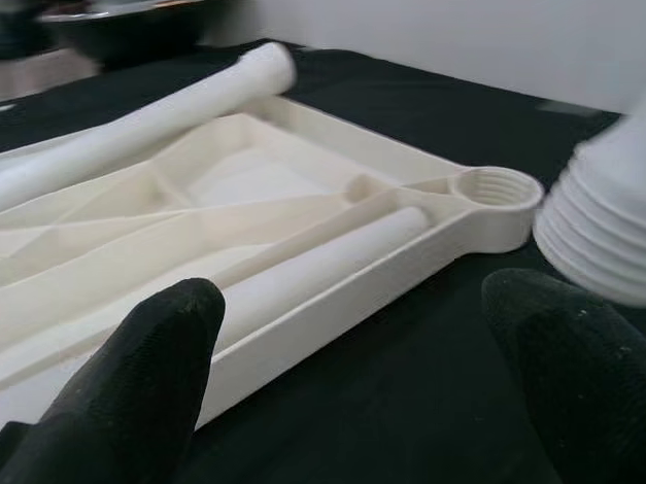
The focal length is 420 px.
Distance of the spot at (420, 323) from the lens? approx. 22.3 centimetres
Distance of the spot at (252, 295) from the lens? approx. 19.3 centimetres
Distance of the spot at (296, 142) from the lens? approx. 36.6 centimetres
